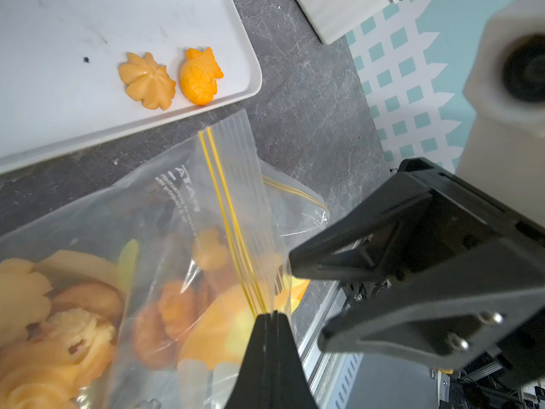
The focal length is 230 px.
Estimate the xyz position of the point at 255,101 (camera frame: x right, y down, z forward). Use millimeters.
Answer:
(-21, -120, 280)

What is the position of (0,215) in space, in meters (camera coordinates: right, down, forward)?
(-0.152, 0.006, 0.125)

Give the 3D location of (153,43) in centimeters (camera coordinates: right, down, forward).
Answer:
(-10.5, -13.3, 19.6)

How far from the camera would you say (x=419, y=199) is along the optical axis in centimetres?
11.9

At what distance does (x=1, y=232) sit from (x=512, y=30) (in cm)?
24.7

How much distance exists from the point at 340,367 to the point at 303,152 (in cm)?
28.6

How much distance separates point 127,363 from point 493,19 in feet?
0.774

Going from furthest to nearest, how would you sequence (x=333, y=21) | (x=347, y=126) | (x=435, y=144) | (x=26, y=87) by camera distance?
1. (x=435, y=144)
2. (x=347, y=126)
3. (x=333, y=21)
4. (x=26, y=87)

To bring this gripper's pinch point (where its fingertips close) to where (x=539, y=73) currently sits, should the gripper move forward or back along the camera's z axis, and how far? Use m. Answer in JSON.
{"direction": "back", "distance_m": 0.017}

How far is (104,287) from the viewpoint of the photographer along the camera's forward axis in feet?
0.458

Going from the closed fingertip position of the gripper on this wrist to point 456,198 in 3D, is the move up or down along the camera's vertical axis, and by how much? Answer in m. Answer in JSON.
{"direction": "up", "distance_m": 0.051}

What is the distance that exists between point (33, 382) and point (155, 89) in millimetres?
181

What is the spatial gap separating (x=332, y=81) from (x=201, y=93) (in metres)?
0.314

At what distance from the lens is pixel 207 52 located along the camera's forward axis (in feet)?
0.727

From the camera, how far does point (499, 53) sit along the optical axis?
0.277 feet

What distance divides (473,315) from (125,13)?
11.45 inches

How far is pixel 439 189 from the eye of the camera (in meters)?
0.122

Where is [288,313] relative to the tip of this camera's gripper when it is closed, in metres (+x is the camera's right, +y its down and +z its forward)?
(0.010, 0.005, 0.025)

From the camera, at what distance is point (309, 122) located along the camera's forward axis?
359 mm

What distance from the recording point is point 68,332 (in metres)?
0.116

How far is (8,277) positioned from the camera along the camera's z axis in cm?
11.1

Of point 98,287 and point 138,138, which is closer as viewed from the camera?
point 98,287

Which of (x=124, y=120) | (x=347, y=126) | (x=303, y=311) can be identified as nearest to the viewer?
(x=124, y=120)

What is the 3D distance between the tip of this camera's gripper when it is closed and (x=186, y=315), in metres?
0.083

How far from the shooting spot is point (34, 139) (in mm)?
136

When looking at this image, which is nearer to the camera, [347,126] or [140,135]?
[140,135]

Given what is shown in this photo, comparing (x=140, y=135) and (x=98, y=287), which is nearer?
(x=98, y=287)
